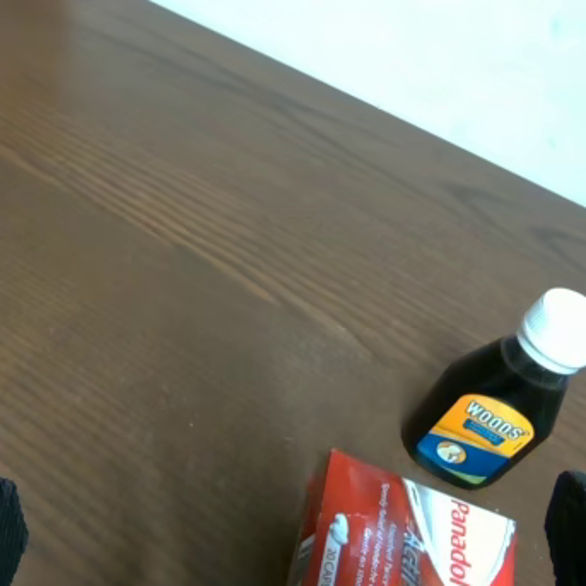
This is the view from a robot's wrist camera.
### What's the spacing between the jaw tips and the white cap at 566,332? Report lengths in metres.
0.166 metres

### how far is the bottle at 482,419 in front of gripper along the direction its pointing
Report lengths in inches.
5.1 inches

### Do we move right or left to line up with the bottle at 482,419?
right

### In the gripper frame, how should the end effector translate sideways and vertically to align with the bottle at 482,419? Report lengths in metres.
right 0.094 metres, then down 0.081 metres

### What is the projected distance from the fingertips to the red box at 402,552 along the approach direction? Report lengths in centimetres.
7.9 centimetres

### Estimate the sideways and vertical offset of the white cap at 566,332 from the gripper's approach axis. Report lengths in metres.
right 0.114 metres, then down 0.030 metres

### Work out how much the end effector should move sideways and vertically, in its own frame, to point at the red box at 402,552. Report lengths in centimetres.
right 5.0 centimetres, then down 10.6 centimetres

